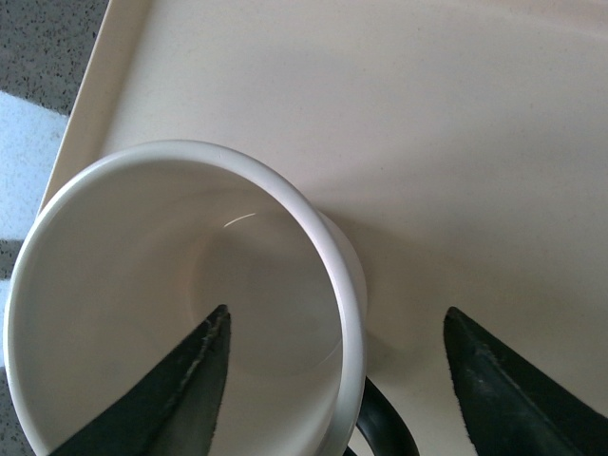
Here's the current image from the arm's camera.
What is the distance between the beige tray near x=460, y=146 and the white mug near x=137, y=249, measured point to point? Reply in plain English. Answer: A straight line from the beige tray near x=460, y=146 to the white mug near x=137, y=249 would be 13.4 centimeters long.
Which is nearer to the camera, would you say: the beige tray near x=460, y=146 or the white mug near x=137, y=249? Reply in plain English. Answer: Of the two, the beige tray near x=460, y=146 and the white mug near x=137, y=249, the one nearest the camera is the white mug.
